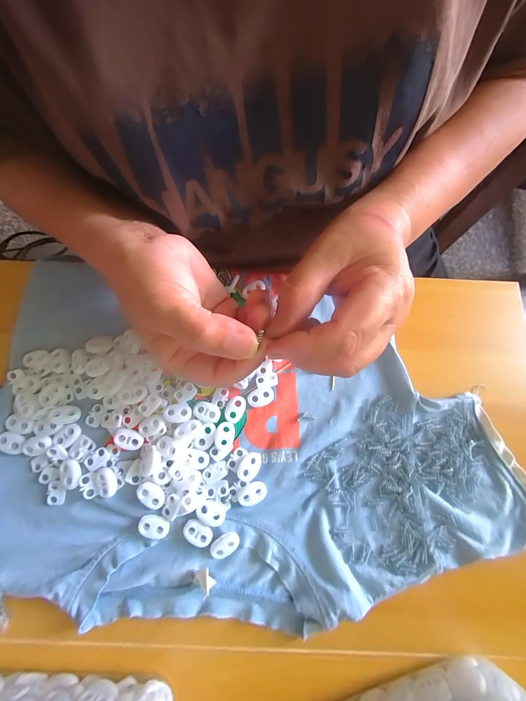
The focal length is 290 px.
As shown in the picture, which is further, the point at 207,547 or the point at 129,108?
the point at 207,547

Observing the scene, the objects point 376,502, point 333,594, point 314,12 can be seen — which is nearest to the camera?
point 314,12

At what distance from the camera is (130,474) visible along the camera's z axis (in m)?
0.22

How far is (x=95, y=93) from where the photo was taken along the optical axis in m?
0.14

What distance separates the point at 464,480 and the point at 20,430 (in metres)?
0.36

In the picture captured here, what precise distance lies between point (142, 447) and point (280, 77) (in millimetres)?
261

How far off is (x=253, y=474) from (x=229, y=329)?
13.2 cm

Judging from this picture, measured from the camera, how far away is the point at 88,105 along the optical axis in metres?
0.15

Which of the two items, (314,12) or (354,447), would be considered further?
(354,447)

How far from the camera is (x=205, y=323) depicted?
14.8 cm

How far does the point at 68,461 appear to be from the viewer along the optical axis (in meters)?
0.22

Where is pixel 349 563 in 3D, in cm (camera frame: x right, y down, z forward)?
(6.5, 16.0, 21.6)

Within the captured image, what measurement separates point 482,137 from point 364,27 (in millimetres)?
132

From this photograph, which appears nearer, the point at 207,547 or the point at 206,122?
the point at 206,122

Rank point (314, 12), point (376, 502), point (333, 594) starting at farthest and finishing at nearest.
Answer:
point (376, 502), point (333, 594), point (314, 12)

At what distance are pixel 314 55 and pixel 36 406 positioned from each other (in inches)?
11.77

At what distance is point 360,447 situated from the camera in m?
0.24

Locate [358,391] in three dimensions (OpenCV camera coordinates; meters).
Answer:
(0.082, 0.035, 0.248)

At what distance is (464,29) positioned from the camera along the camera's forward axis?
0.499 ft

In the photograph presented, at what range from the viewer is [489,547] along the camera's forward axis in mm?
214

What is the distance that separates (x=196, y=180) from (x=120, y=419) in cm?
18.7

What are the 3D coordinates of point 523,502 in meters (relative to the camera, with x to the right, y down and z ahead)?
(0.204, 0.119, 0.225)

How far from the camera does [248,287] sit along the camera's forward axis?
0.27 m
